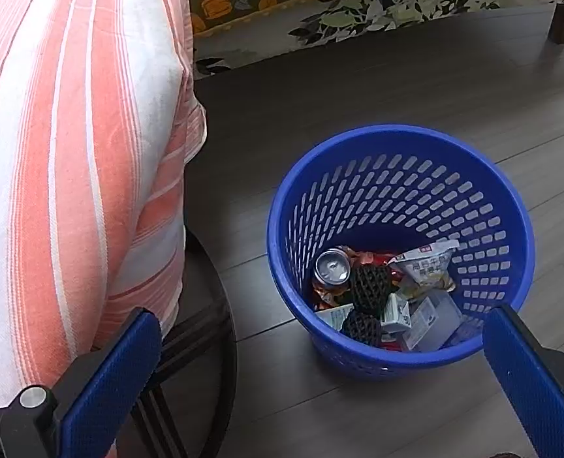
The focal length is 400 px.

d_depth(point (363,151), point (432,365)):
5.6 inches
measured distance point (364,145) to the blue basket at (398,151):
1.7 inches
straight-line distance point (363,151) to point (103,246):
14.0 inches
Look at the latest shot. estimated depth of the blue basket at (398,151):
17.0 inches
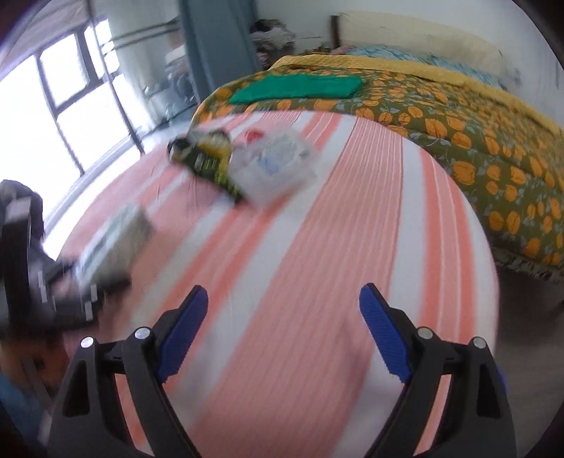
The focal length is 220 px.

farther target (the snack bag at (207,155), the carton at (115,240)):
the snack bag
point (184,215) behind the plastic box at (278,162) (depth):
1.3 inches
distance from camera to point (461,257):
5.6 inches
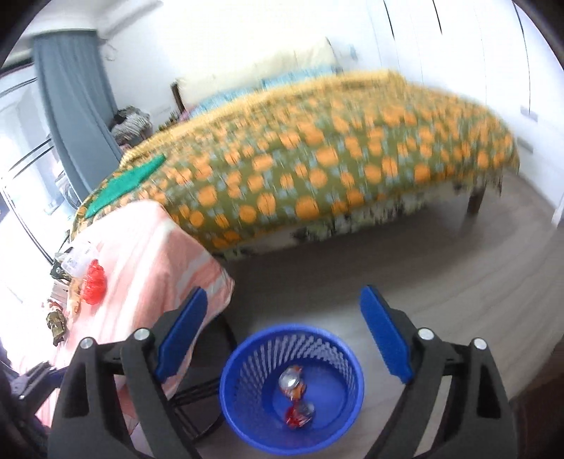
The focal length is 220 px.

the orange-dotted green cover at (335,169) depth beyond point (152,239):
5.0 inches
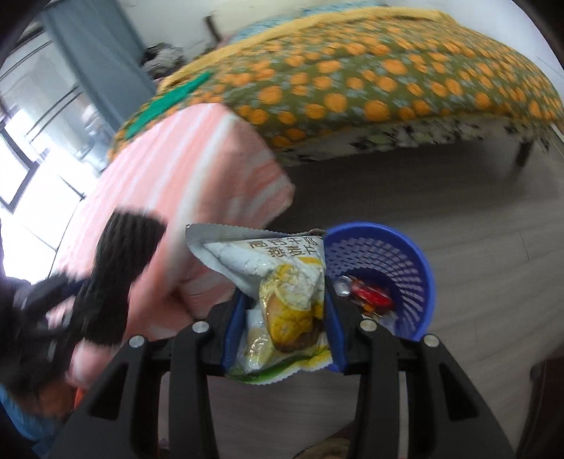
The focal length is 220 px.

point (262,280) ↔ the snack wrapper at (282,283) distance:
0.4 inches
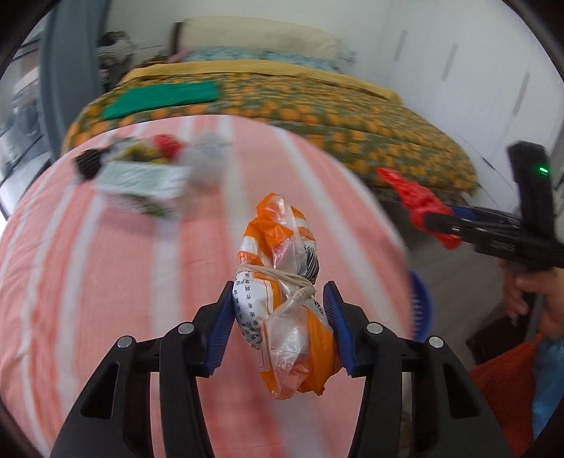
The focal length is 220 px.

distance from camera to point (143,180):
7.1 inches
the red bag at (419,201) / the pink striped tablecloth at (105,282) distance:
12.7 inches
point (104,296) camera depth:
5.6 inches
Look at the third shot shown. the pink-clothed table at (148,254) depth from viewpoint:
12.0 inches
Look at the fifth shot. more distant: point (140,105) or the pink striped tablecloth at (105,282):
point (140,105)
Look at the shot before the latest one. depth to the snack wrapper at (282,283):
3.8 inches
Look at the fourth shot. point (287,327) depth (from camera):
3.5 inches
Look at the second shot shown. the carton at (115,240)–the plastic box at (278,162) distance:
7.3 inches
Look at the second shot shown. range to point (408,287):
5.5 inches
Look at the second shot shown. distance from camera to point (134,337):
2.5 inches
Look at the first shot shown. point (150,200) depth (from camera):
8.9 inches
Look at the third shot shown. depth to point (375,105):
23.3 inches
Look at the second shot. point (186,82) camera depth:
72.6 inches
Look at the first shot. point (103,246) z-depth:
4.8 inches
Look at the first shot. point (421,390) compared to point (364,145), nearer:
point (364,145)
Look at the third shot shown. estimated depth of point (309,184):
18.4 inches
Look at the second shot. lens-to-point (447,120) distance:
12.0 inches
